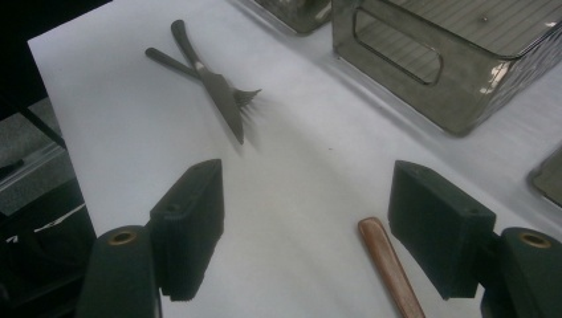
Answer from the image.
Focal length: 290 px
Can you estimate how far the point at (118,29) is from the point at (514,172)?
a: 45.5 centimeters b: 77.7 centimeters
a: 45.5 centimeters
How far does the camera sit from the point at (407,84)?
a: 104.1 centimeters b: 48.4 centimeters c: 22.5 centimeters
c: 22.5 centimeters
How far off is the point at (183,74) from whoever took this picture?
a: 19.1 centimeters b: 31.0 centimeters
b: 31.0 centimeters
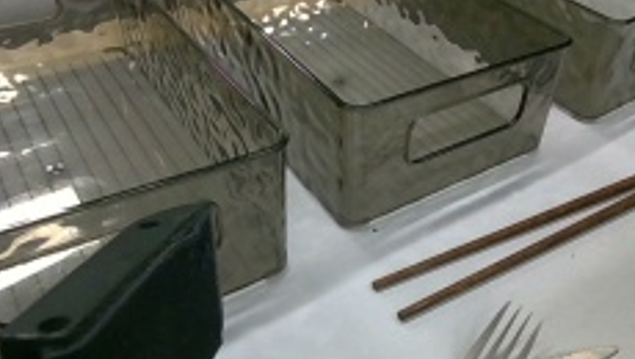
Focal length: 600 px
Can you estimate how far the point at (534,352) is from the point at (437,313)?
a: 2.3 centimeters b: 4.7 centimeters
b: 4.7 centimeters
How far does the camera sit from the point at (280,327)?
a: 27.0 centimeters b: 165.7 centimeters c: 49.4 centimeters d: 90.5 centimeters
a: 27.0 centimeters
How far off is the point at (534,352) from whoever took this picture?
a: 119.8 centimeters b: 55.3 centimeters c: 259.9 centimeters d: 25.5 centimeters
d: 25.5 centimeters
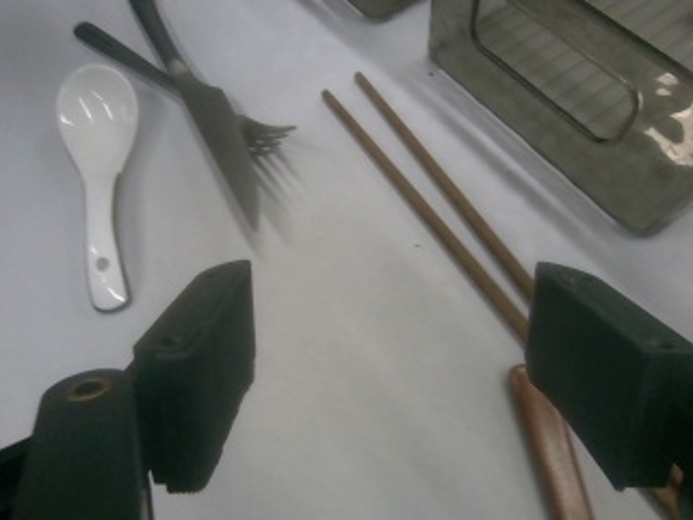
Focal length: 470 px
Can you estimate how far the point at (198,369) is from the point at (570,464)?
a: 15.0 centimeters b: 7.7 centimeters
a: 15.0 centimeters
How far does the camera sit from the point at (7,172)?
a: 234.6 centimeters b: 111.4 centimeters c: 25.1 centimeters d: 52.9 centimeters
c: 25.1 centimeters
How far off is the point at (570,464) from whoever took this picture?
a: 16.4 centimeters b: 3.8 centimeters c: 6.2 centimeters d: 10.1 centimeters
a: 16.4 centimeters
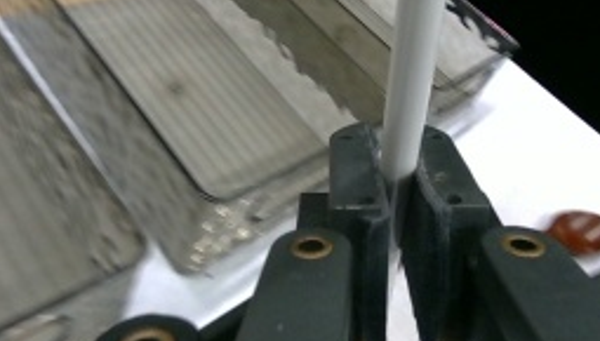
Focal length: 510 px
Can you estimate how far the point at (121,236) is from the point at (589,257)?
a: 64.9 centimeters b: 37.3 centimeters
b: 37.3 centimeters
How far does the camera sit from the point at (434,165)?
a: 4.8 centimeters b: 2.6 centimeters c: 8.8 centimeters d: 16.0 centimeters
c: 8.8 centimeters
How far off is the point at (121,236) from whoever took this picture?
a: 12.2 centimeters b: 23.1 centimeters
b: 23.1 centimeters
